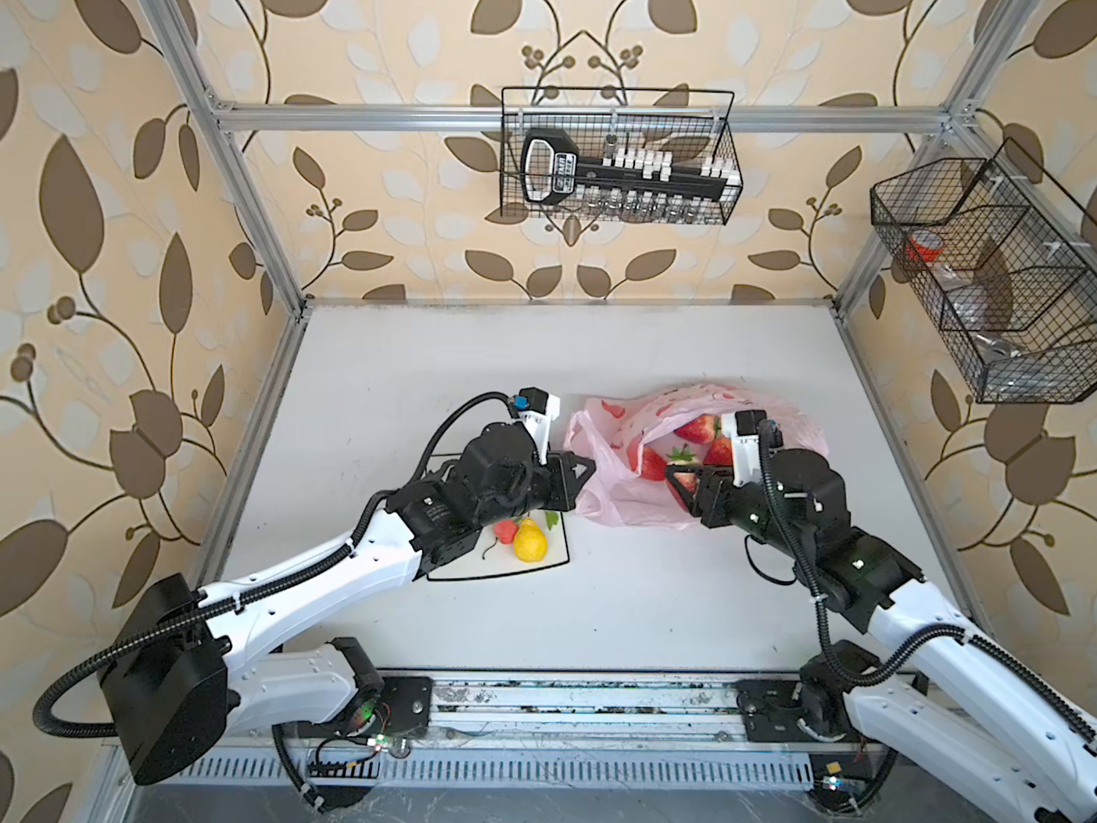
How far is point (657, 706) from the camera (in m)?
0.76
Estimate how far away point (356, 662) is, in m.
0.67
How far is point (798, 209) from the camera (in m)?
1.09
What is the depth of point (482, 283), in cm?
123.1
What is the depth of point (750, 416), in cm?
69.0
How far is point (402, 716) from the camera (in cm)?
74.4
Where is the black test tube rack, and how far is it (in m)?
(625, 181), 0.866 m
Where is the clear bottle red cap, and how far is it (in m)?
(986, 315), 0.813 m
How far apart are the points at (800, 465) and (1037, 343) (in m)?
0.42
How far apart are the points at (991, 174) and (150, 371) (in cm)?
123.8
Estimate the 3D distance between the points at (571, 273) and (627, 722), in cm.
80.5
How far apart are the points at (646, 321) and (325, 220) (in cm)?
67.9
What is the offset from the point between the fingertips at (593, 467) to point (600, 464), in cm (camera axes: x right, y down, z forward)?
0.9, -0.3, 0.9
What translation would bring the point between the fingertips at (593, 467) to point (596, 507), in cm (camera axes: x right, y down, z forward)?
0.3, 5.1, -0.8
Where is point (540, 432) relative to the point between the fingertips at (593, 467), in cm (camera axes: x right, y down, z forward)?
-7.1, -5.4, -6.5
